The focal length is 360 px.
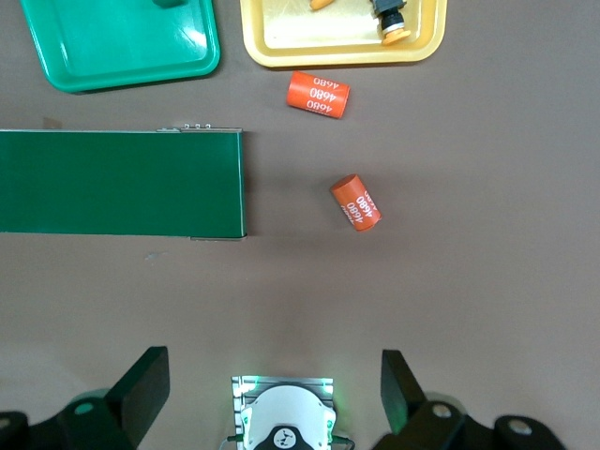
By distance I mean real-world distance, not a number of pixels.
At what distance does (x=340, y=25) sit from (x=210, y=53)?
0.185 metres

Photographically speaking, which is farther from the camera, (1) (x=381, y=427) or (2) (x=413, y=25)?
(1) (x=381, y=427)

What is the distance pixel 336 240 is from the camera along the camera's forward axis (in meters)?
0.607

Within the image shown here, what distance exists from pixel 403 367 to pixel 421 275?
20.51 inches

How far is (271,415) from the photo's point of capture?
2.119 ft

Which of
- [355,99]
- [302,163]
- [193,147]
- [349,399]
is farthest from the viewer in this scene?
[349,399]

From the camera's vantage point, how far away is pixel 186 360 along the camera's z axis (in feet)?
2.300

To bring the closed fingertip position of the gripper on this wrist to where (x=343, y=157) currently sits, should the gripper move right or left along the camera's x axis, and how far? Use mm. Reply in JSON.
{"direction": "right", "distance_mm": 74}

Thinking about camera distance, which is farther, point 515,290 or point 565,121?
point 515,290

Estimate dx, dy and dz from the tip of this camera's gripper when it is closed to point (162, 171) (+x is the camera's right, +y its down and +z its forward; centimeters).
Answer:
(-18.4, -13.7, 34.0)

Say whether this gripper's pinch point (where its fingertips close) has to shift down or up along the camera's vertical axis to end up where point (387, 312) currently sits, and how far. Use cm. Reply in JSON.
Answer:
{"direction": "down", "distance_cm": 9.5}

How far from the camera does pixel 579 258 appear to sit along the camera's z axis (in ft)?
1.982

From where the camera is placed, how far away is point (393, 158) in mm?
559

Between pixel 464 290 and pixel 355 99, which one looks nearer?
pixel 355 99

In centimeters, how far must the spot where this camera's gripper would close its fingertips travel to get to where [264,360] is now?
57.0

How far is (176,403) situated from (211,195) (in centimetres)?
48.2

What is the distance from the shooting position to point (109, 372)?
717 mm

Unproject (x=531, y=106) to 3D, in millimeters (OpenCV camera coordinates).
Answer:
(335, -176, 526)

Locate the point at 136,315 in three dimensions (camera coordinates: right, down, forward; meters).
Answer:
(-0.308, 0.165, 0.670)

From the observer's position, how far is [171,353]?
697mm

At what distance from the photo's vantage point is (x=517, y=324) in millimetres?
651

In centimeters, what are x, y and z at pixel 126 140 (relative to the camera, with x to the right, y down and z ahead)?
(-24.0, -11.8, 49.1)

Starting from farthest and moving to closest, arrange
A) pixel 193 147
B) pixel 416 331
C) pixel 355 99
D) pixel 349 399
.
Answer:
pixel 349 399 → pixel 416 331 → pixel 355 99 → pixel 193 147

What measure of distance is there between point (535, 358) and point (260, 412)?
20.68 inches

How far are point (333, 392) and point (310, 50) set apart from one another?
0.615 metres

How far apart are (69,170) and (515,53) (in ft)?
2.121

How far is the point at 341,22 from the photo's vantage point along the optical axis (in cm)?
49.6
